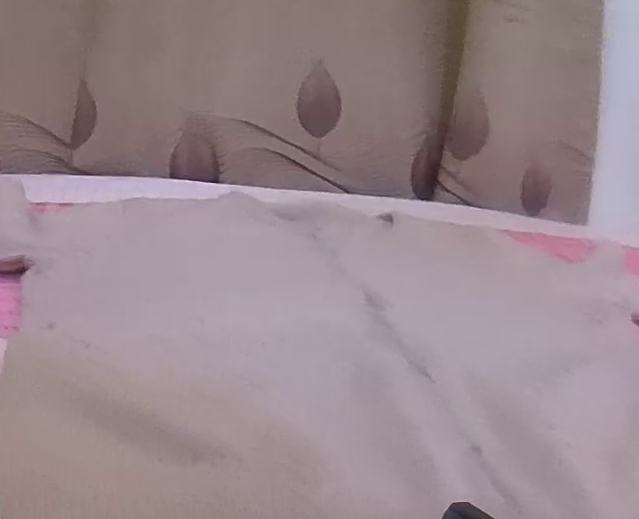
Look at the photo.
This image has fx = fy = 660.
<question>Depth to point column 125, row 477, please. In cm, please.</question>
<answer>23.8</answer>
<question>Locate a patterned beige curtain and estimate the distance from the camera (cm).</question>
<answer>column 143, row 23, 65.6cm</answer>
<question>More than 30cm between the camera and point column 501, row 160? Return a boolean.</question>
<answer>True</answer>
